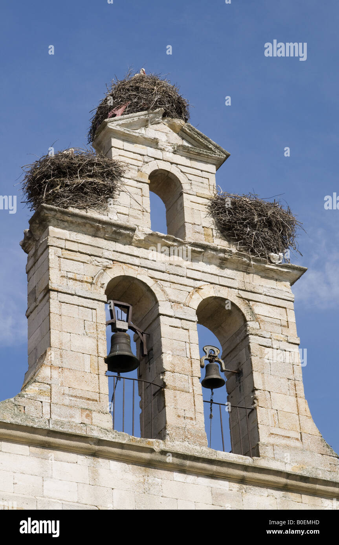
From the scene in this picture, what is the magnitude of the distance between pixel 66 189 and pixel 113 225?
2.66 feet

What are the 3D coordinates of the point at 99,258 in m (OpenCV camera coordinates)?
(-0.87, -0.17, 15.54)

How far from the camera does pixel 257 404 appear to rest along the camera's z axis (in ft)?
50.2

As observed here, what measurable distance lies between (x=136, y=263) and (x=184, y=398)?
6.21 feet

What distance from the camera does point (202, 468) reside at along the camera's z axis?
561 inches

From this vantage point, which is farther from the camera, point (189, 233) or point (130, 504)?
point (189, 233)

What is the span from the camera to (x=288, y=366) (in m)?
15.9

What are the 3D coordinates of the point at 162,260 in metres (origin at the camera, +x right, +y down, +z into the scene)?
(-0.08, -0.15, 15.94)

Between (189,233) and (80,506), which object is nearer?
(80,506)

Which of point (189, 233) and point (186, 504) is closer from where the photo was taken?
point (186, 504)

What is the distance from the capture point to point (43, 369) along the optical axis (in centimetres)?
1424

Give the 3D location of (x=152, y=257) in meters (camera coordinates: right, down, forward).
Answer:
(-0.22, -0.19, 15.88)

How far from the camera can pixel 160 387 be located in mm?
14961

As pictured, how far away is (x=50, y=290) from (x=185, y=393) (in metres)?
2.02

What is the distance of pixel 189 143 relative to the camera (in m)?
17.6

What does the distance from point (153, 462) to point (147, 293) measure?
2455 mm

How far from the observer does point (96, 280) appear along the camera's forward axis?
15312 mm

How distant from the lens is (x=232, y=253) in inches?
647

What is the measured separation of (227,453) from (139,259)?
2.79 m

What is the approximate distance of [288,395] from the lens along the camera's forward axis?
1562 cm
